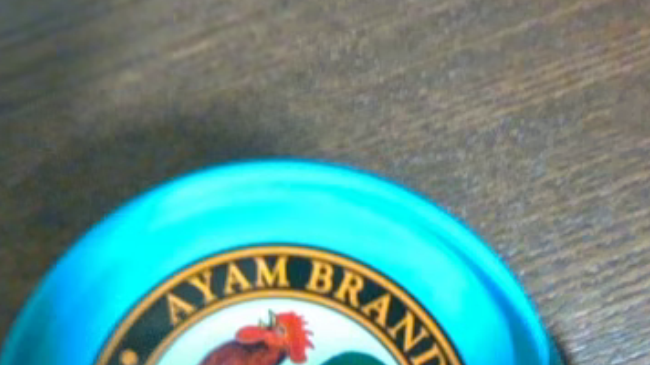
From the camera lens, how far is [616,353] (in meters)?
0.106

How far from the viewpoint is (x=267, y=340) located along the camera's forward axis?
0.085 m

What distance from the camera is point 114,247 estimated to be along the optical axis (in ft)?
0.279

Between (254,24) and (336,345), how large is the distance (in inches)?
2.66

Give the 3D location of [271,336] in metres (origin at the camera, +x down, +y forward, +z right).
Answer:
(0.022, 0.085, -0.008)

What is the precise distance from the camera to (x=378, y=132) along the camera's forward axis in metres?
0.115

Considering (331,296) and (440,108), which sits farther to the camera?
(440,108)

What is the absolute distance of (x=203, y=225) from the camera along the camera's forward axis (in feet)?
0.284

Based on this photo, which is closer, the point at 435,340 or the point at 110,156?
the point at 435,340

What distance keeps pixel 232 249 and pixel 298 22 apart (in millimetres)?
55

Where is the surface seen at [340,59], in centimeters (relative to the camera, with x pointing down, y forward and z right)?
(-2.5, 11.9, 0.3)

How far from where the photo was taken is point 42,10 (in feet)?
0.394

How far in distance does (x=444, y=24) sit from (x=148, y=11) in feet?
0.199

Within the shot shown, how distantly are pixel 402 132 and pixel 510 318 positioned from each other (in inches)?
1.64

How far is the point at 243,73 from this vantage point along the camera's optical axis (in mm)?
118

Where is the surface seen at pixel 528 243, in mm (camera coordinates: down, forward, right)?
(11, 111, 37)

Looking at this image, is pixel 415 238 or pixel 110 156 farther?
pixel 110 156

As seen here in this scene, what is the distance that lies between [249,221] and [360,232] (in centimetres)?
1.7

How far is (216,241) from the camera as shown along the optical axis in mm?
86

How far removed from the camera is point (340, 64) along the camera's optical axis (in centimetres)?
11.8

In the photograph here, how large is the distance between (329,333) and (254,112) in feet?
0.159
